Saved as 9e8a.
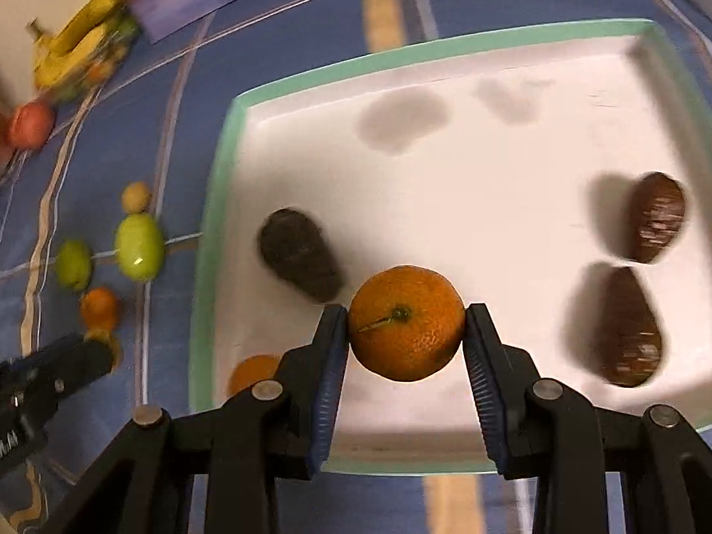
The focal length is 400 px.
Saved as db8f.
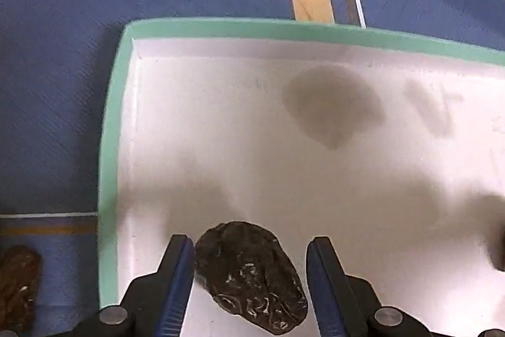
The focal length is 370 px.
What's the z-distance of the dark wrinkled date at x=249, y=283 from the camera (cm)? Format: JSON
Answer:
{"result_cm": 14.1}
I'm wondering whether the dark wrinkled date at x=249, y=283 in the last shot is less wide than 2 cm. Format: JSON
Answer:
{"result": false}
